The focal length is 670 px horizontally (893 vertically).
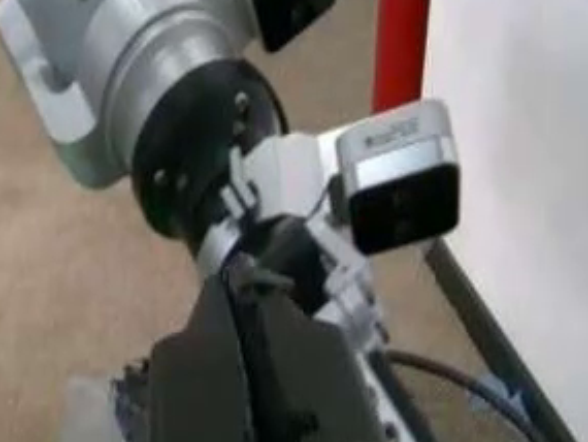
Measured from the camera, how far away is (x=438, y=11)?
108.6 centimetres

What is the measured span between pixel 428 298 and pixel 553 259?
0.914 feet

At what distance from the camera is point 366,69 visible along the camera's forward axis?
1.819m

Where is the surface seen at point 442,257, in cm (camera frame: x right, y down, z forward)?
(22.2, 4.4, 108.8)

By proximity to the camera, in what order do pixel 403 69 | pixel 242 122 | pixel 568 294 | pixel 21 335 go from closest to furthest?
pixel 242 122
pixel 568 294
pixel 21 335
pixel 403 69

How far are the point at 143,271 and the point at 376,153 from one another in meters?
0.902

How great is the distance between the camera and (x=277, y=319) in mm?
120

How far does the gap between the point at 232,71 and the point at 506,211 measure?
695 mm

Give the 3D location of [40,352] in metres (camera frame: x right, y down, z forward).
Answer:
(-0.379, 0.146, 0.954)

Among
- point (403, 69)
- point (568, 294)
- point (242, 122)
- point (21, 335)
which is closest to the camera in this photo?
point (242, 122)

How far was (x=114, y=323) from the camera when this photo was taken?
1009 mm

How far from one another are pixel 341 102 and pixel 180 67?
1390 mm

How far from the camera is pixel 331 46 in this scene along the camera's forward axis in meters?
1.948

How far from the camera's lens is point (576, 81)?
773mm

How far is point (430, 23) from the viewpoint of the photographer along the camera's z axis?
111.1 centimetres

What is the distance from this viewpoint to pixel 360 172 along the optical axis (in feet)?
0.850

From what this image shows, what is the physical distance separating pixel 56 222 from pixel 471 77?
2.447ft

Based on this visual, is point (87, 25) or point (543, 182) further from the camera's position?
point (543, 182)

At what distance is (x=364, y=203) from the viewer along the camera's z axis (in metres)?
0.261

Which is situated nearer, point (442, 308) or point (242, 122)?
point (242, 122)

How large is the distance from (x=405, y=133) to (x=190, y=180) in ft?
0.273

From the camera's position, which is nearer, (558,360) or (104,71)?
(104,71)

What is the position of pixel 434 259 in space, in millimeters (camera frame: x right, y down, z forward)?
(216, 48, 1118)
